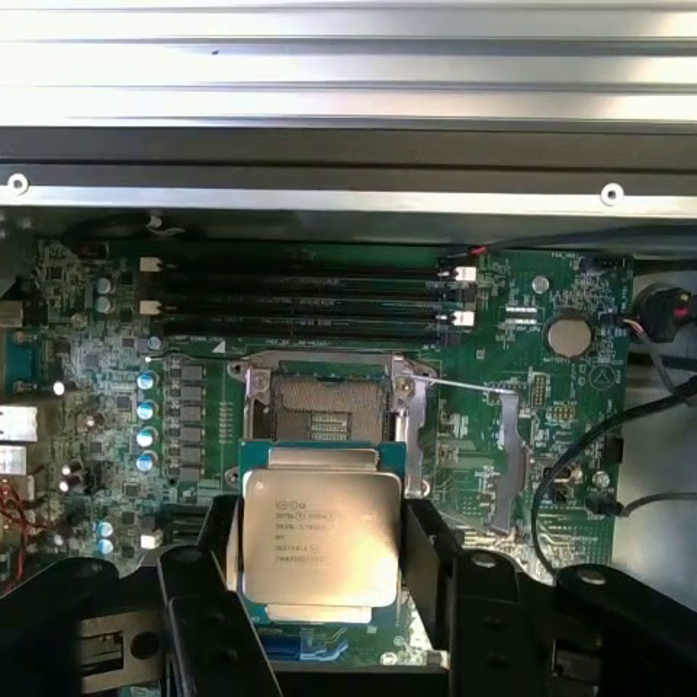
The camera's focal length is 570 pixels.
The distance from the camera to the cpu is 14.2 centimeters.
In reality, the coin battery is 2.3 centimeters wide.
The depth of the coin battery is 27.1 centimeters.
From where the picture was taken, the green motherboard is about 29.3 centimeters away.
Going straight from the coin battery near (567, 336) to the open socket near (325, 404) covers 12.0 centimeters.
